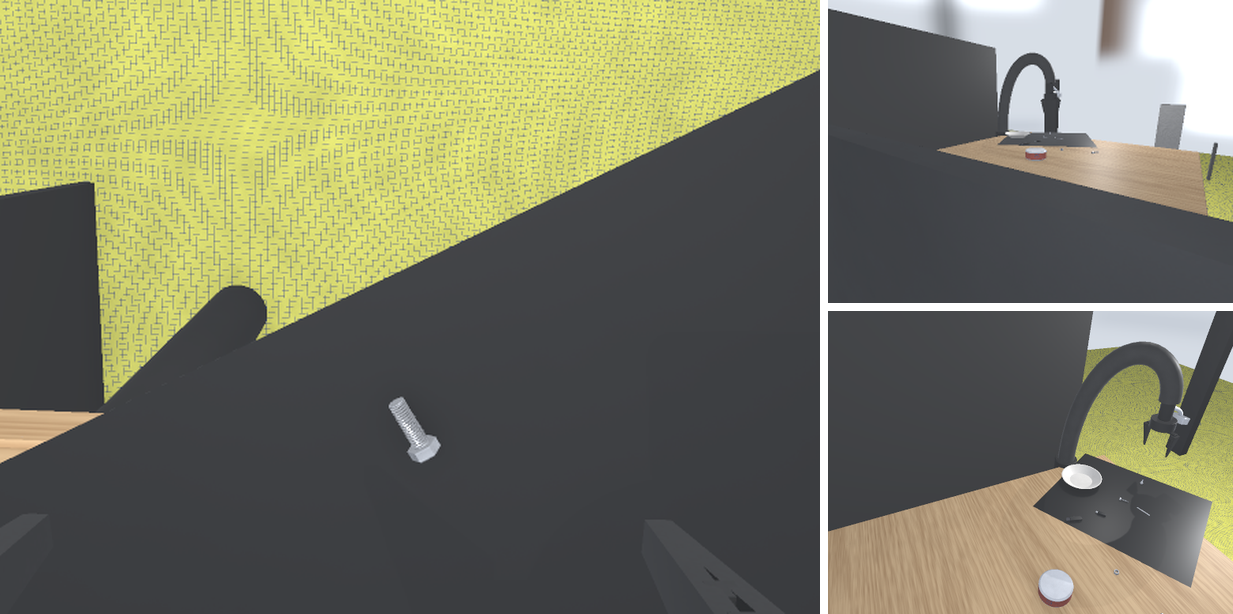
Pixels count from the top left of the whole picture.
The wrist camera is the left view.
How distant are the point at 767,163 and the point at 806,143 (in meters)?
0.013

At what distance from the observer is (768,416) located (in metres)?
0.249

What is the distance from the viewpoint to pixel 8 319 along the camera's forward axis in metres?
0.844

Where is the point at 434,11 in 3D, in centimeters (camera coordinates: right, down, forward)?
(3.5, -42.5, 104.1)

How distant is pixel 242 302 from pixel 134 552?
80.8 centimetres

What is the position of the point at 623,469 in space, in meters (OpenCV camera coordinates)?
(0.074, 0.056, 0.252)

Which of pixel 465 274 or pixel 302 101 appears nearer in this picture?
pixel 465 274

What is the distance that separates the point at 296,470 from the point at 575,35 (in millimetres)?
967

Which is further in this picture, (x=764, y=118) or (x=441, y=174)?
(x=441, y=174)

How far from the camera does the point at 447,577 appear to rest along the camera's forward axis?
26.0 cm

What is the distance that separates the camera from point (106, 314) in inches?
44.43

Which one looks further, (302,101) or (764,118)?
(302,101)

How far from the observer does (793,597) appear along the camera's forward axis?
26.7 cm

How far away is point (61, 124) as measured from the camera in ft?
3.472

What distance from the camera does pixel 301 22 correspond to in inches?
40.85

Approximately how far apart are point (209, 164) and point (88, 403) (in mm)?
407

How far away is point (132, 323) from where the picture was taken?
113.3cm

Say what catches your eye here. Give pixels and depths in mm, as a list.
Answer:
- bolt (414,432): 238 mm
